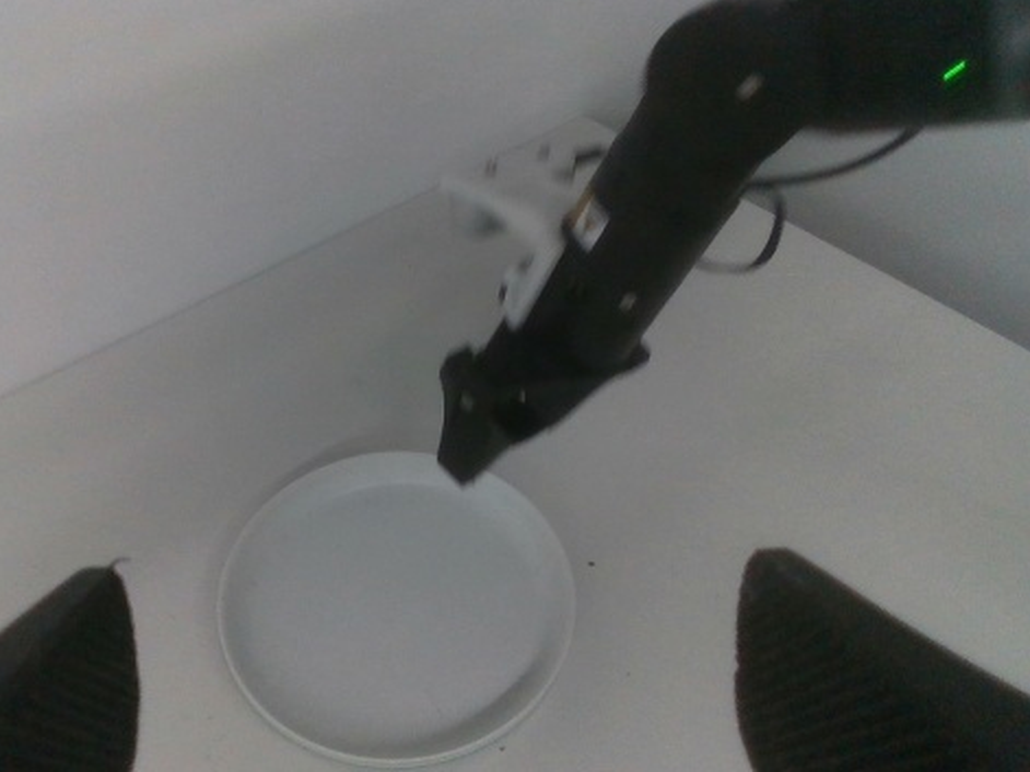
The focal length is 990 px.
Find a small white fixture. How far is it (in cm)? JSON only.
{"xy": [523, 204], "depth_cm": 43.4}
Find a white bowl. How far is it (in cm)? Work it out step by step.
Position in the image: (392, 609)
Endpoints: (229, 556), (557, 665)
Size in pixels = √((557 - 229)² + (665 - 556)²) = 346 px
Physical size ≈ 19.1 cm
Depth = focal length × physical size / size in pixels = 990 × 19.1 / 346 = 54.7 cm
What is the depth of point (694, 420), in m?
0.643
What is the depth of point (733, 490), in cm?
60.1
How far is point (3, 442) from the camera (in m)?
0.639
